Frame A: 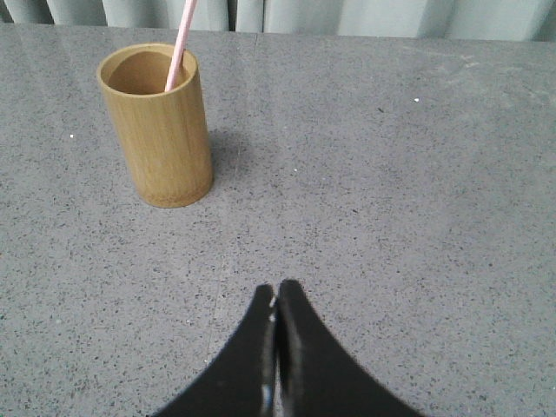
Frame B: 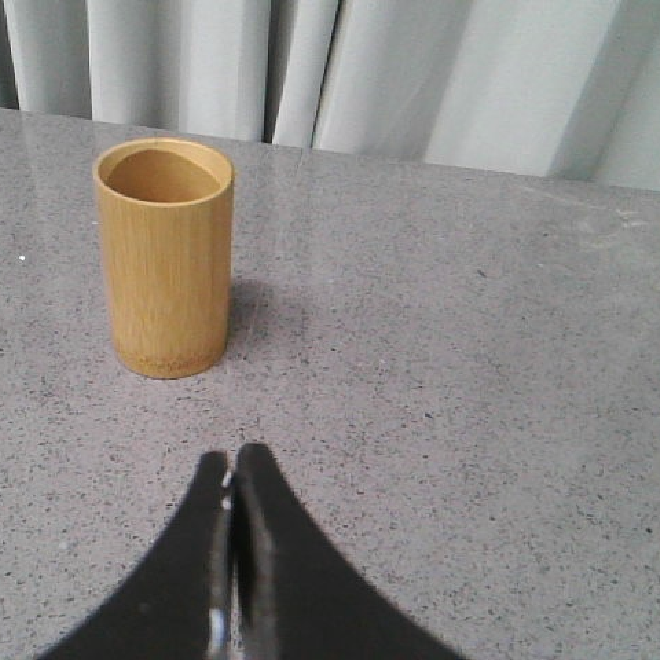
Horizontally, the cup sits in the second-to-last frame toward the left.
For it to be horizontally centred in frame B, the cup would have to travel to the right.
